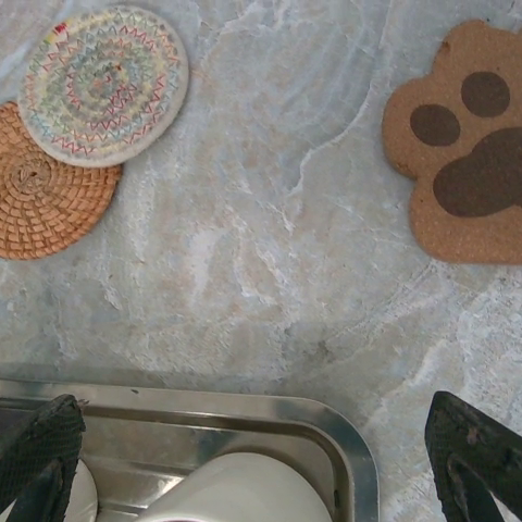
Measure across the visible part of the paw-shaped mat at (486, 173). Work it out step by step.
Actual size ~ 11.6 cm
Opposite edges: (486, 24), (486, 262)
Apparent size = 262 - 24 = 238 px
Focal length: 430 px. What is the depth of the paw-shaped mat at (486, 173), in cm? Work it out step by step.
Distance from the camera = focal length * actual size / apparent size = 430 * 11.6 / 238 = 21.0 cm
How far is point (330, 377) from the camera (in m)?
0.21
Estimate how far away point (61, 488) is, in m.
0.09
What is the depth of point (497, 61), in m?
0.20
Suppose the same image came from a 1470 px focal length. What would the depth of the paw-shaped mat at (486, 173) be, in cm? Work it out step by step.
Distance from the camera = focal length * actual size / apparent size = 1470 * 11.6 / 238 = 71.6 cm
